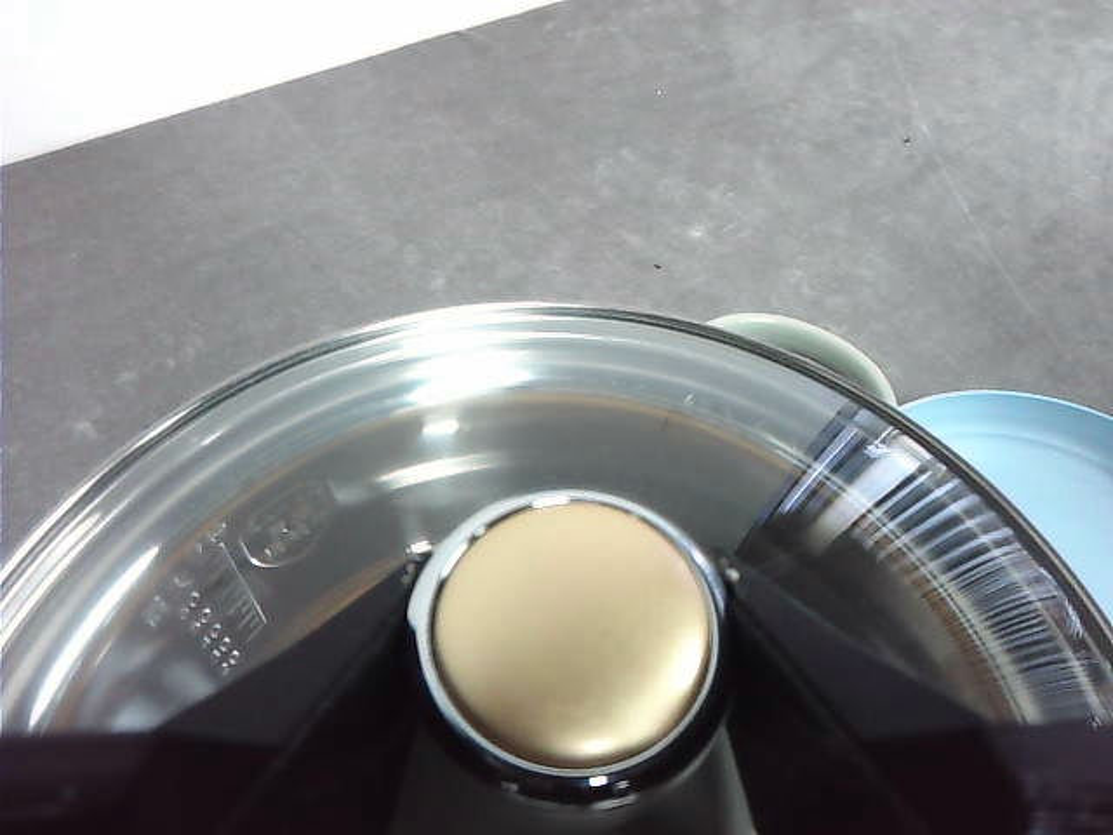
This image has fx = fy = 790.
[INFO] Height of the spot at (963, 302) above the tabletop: 0in
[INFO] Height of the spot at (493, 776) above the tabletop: 8in
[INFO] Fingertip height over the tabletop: 7in
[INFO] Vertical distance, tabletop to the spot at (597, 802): 8in
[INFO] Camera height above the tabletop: 12in
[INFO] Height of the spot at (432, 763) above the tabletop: 8in
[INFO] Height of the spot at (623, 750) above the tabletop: 8in
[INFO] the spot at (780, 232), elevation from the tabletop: 0in
